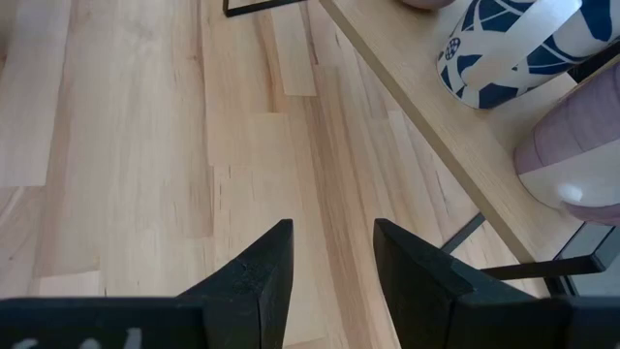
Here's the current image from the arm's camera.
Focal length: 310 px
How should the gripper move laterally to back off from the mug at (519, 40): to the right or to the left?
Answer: left
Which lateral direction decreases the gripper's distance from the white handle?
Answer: right
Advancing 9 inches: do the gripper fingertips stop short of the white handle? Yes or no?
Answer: no
